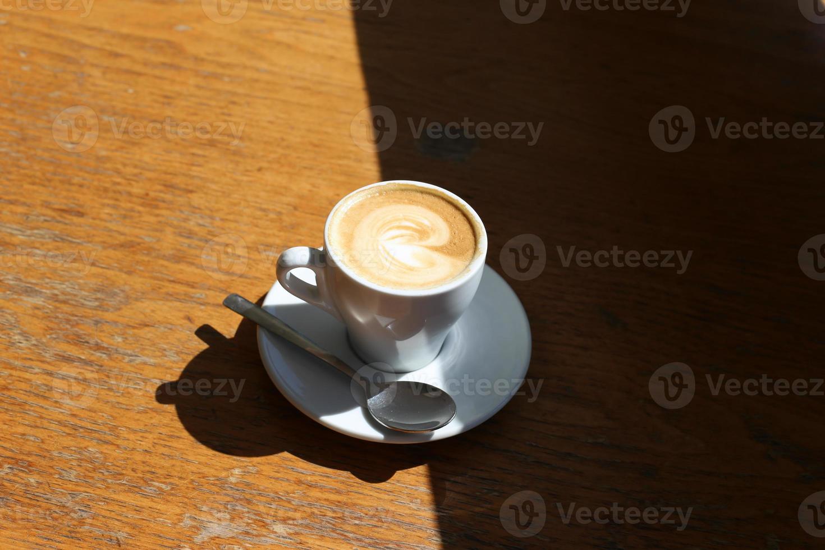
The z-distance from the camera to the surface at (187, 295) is 0.606 m.
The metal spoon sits 0.543 m from the camera.
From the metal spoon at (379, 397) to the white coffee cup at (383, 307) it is 0.051 m.
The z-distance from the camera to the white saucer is 0.568 m.
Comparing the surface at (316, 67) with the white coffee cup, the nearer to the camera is the white coffee cup.
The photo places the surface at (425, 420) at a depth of 0.532 m.
